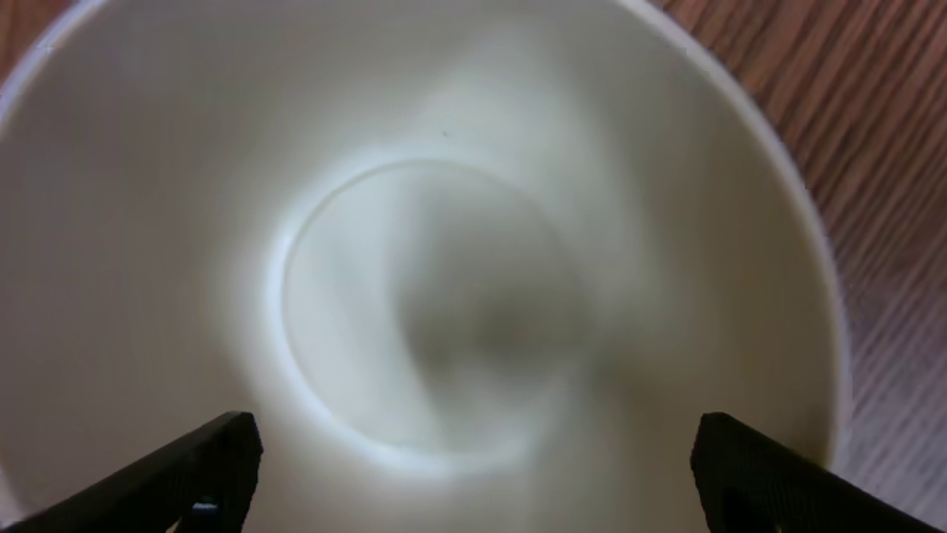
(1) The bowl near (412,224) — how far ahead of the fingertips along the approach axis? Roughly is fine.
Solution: 7 cm.
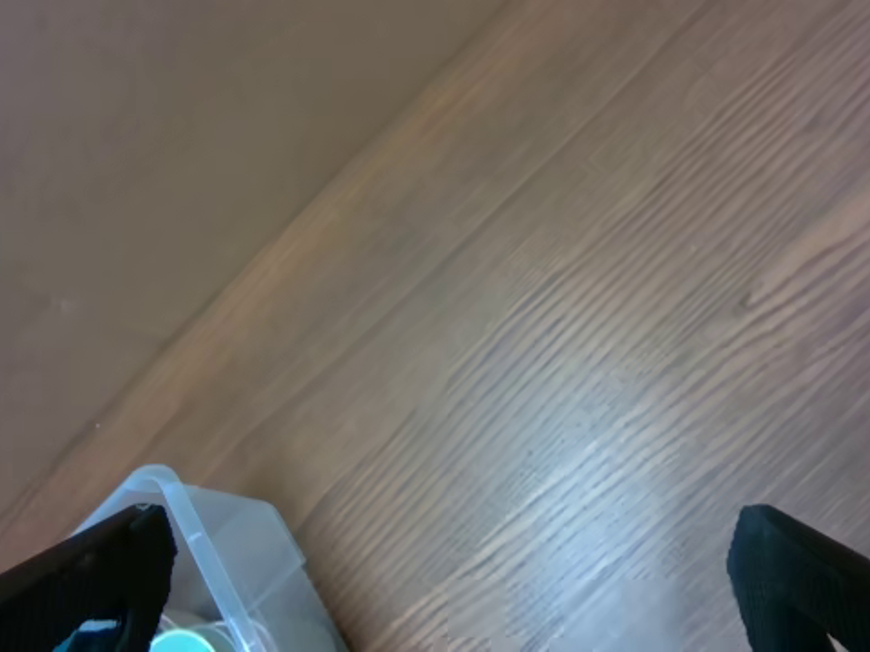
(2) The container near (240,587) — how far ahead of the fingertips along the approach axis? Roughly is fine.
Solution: 20 cm.
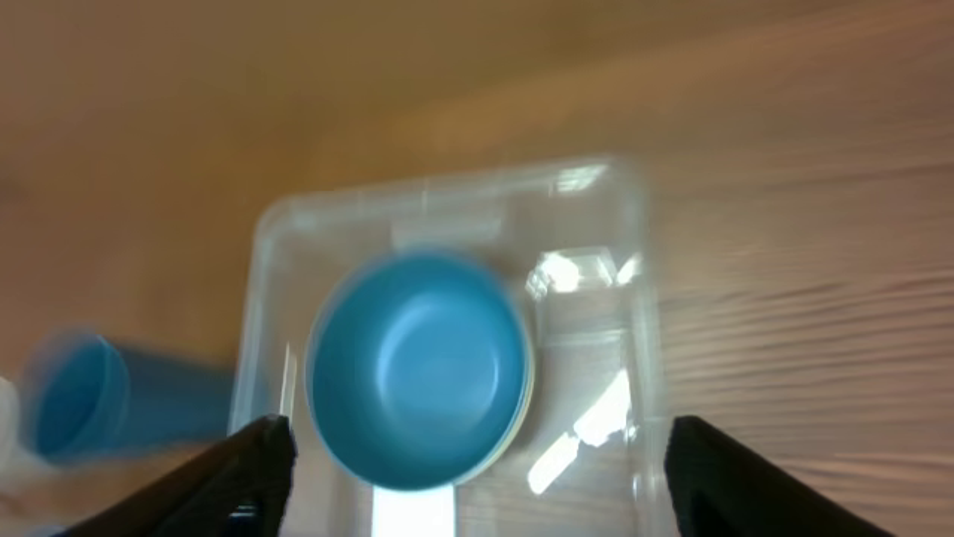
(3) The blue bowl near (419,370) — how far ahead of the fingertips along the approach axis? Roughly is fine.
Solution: 26 cm.
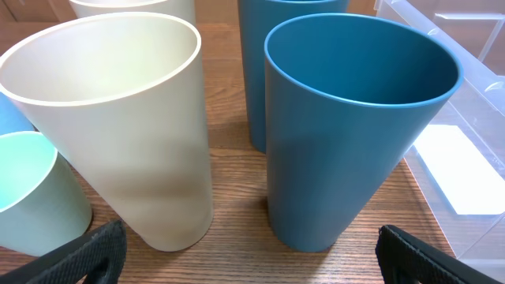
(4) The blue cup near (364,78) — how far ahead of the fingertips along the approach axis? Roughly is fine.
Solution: 10 cm.
